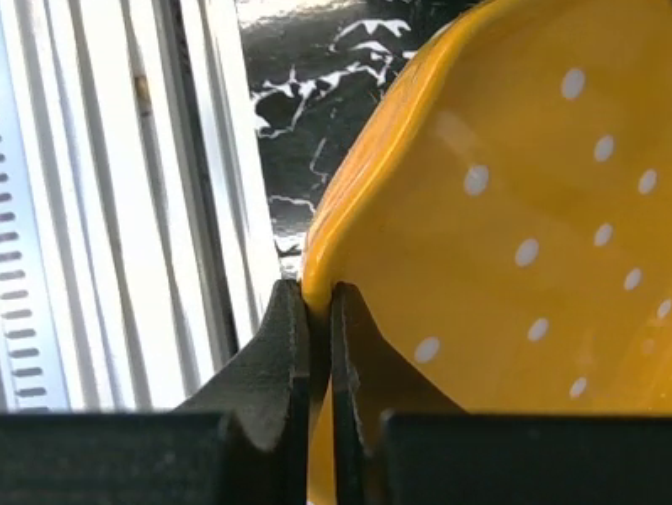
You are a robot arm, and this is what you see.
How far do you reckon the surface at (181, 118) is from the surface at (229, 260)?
It's about 3.1 inches.
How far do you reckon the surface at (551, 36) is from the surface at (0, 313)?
It's about 13.4 inches.
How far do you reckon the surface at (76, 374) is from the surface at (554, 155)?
It's about 11.7 inches.
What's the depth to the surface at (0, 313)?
Looks like 14.7 inches.
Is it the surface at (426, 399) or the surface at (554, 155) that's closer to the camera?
It looks like the surface at (426, 399) is nearer.
